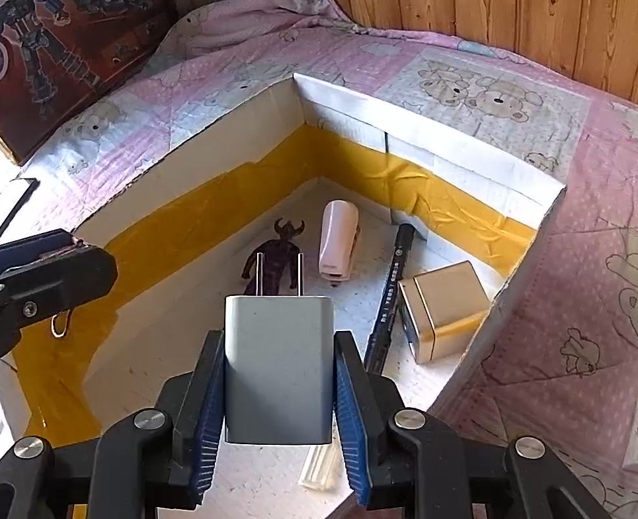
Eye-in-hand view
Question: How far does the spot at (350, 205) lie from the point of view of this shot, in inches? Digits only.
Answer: 12.6

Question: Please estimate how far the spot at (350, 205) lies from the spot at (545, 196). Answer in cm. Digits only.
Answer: 16.1

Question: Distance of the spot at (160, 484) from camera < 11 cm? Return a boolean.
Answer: true

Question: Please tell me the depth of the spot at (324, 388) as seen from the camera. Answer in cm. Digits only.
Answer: 10.7

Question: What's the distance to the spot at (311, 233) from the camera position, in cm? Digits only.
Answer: 35.4

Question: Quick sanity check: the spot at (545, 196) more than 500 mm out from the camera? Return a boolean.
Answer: false

